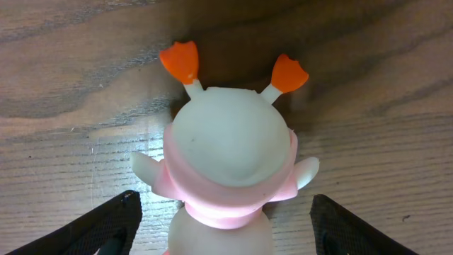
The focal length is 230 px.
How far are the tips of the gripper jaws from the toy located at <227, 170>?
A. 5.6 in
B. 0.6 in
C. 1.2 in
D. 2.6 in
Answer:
C
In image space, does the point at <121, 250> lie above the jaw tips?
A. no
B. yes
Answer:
A
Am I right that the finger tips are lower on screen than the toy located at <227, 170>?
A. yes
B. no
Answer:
A
